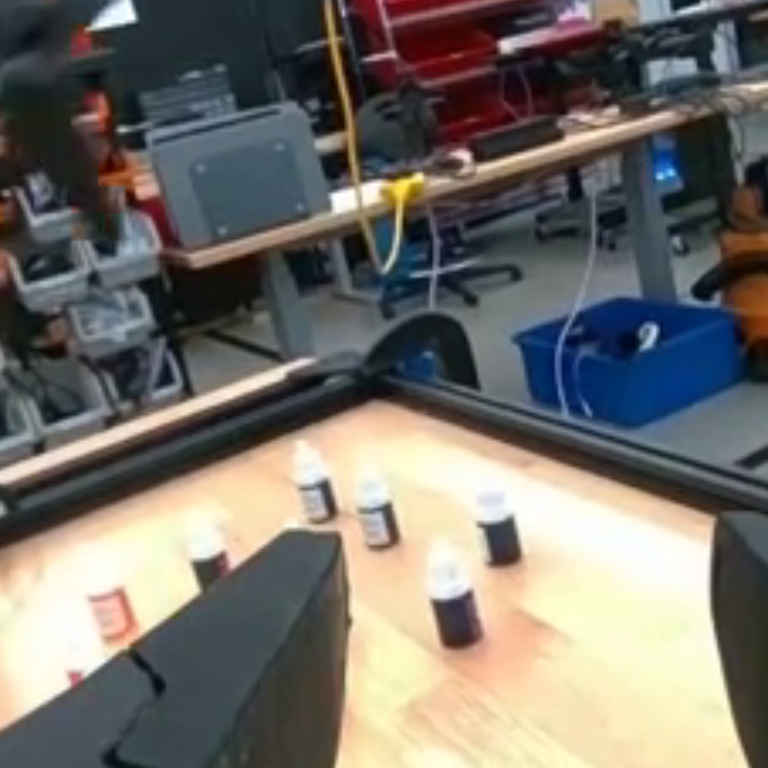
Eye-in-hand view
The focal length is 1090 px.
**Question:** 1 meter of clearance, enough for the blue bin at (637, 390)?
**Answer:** yes

